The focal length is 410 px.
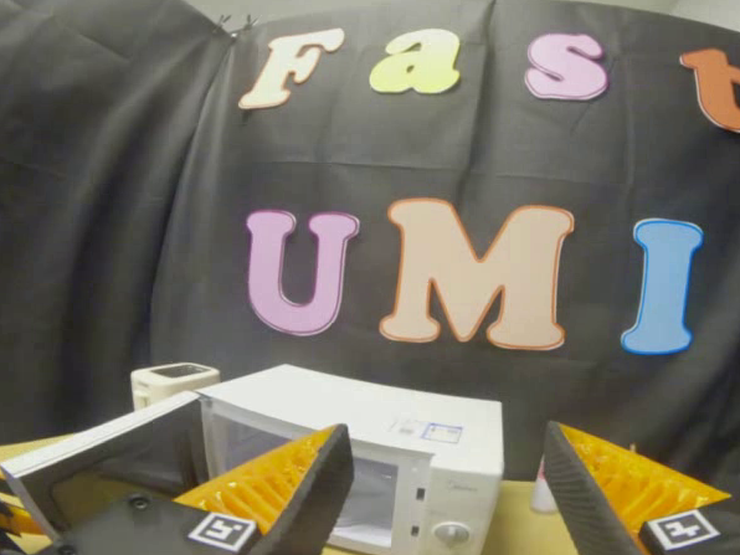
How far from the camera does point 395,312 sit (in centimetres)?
81.7

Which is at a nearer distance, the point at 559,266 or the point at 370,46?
the point at 559,266

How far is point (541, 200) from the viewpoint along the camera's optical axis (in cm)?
73.9

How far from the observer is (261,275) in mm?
915

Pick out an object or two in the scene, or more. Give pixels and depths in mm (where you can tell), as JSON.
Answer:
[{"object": "small white bottle", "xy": [539, 489]}, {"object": "white microwave", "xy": [412, 466], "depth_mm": 420}]

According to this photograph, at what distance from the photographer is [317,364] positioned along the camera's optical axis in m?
0.87

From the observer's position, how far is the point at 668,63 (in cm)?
63.3

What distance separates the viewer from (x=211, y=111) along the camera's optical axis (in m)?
1.06

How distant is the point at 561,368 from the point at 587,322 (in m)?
0.12

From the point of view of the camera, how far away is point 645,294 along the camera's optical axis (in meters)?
0.65

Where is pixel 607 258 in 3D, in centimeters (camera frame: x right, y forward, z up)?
(46.8, 68.5, 3.9)

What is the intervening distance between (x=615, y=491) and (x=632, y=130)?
888 millimetres

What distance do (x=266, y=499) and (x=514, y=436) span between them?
765 mm

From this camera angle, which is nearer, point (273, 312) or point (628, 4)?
point (273, 312)

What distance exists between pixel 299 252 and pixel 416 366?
14.98 inches

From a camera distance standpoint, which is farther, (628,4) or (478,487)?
(628,4)

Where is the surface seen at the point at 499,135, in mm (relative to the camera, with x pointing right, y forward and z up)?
(272, 779, 351)

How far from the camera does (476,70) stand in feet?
2.65
